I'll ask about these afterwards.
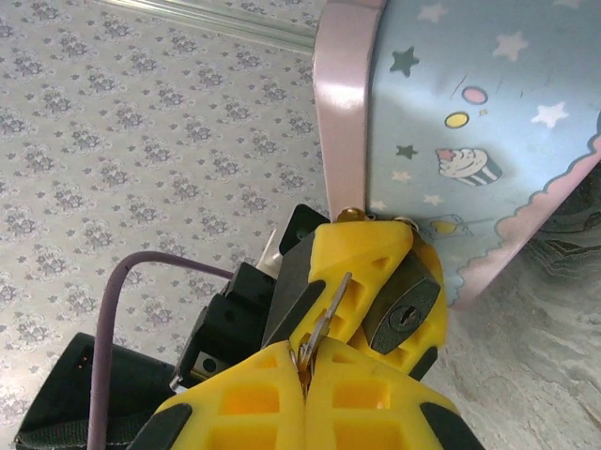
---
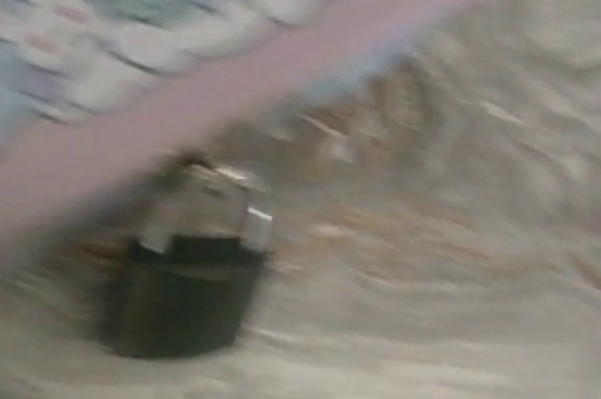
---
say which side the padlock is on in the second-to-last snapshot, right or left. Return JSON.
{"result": "right"}
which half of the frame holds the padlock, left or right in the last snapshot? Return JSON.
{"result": "left"}
